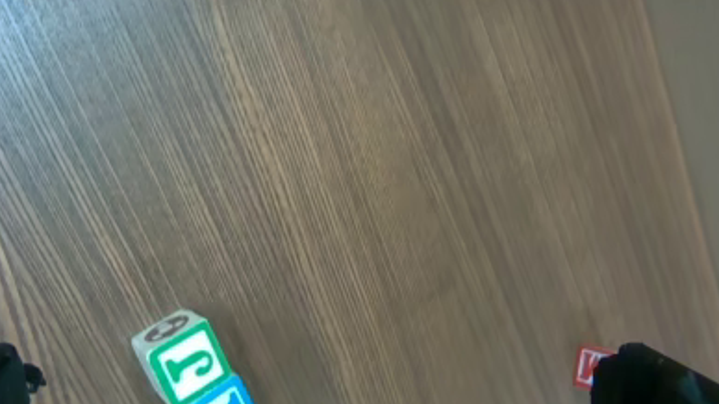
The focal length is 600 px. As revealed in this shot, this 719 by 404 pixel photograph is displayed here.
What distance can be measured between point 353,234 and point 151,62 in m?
0.143

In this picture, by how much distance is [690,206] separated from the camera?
0.534 metres

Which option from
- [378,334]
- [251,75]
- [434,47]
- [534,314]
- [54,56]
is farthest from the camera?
[534,314]

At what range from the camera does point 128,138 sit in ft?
0.897

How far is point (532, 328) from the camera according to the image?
1.391 ft

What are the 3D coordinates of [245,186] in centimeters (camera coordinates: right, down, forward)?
(-5.9, -0.8, 30.6)

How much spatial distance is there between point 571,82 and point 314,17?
21.8 cm

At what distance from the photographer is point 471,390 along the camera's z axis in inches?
15.48

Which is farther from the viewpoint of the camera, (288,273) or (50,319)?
(288,273)

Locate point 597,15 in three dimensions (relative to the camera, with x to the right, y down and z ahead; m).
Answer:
(0.184, -0.145, 0.468)

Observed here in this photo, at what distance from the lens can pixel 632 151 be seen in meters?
0.489

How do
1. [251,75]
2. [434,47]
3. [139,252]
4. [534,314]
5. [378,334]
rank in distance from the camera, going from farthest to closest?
[534,314] → [434,47] → [378,334] → [251,75] → [139,252]

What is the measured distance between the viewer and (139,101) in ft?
0.905

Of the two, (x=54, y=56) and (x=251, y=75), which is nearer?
(x=54, y=56)

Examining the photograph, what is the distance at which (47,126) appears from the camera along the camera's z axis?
9.99 inches

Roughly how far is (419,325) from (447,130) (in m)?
0.121

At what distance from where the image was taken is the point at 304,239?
0.326 meters

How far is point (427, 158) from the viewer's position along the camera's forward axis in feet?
1.222

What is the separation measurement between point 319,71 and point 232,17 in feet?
0.186

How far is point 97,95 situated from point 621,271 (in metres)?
0.399

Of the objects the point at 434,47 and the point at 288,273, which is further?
the point at 434,47

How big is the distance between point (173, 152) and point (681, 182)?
1.429ft

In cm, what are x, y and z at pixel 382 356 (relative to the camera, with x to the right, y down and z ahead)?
(1.3, 8.9, 35.4)
